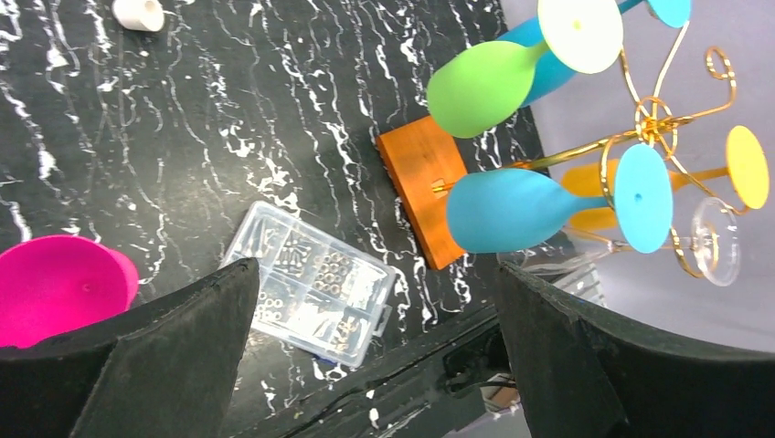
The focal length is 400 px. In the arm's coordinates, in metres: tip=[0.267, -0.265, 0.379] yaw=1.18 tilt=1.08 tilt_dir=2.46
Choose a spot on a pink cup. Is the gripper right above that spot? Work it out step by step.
Pink cup: pixel (69, 278)
Going straight down, the gripper lands at: (233, 272)
Error right in the picture ≈ -0.144 m
Error up in the picture ≈ -0.007 m
Picture right, in the arm's axes = (cos(yaw), sin(yaw)) = (cos(1.18), sin(1.18)) = (0.381, 0.925)
Picture up, in the arm's axes = (-sin(yaw), cos(yaw)) = (-0.925, 0.381)
Move = error right × picture right + error up × picture up = -0.144 × (0.381, 0.925) + (-0.007) × (-0.925, 0.381) = (-0.048, -0.136) m
Target = tip + move = (0.267, -0.265) + (-0.048, -0.136) = (0.219, -0.401) m
Length of the move = √((-0.048)² + (-0.136)²) = 0.144 m
Lined up (within 0.02 m)? 0.144 ≥ 0.02, so no
